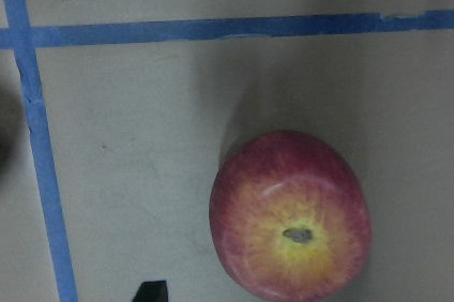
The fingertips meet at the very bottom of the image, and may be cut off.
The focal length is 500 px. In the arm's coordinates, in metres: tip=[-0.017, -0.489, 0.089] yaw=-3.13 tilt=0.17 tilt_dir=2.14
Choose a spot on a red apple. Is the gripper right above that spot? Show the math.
Red apple: at (290, 215)
Going straight down, the gripper lands at: (296, 214)
Offset right in the picture ≈ -0.002 m
Offset up in the picture ≈ 0.000 m
Picture right, in the arm's axes = (cos(yaw), sin(yaw)) = (cos(-3.13), sin(-3.13)) = (-1.000, -0.012)
Picture up, in the arm's axes = (-sin(yaw), cos(yaw)) = (0.012, -1.000)
Move = offset right * picture right + offset up * picture up = -0.002 * (-1.000, -0.012) + 0.000 * (0.012, -1.000) = (0.002, 0.000) m
Goal = tip + move = (-0.017, -0.489) + (0.002, 0.000) = (-0.015, -0.489) m
Distance to move = sqrt(0.002^2 + 0.000^2) = 0.002 m
Lined up (within 0.02 m)? 0.002 < 0.02, so yes
